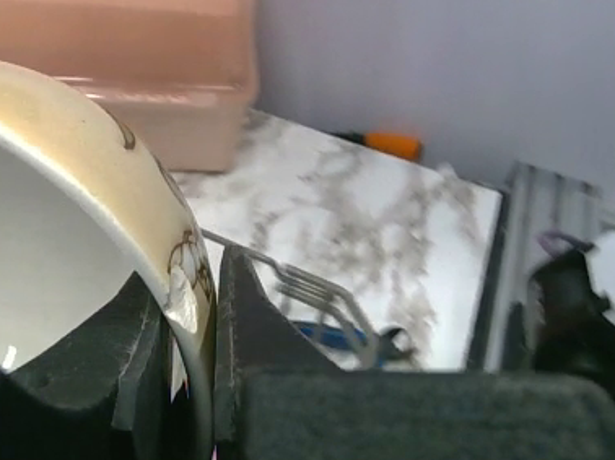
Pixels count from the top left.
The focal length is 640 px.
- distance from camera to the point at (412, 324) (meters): 0.578
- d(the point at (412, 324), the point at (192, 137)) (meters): 0.268
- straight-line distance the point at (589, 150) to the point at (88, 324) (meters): 0.711
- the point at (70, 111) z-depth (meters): 0.110
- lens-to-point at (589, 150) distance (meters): 0.715
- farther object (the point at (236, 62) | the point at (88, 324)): point at (236, 62)
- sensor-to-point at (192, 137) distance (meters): 0.615
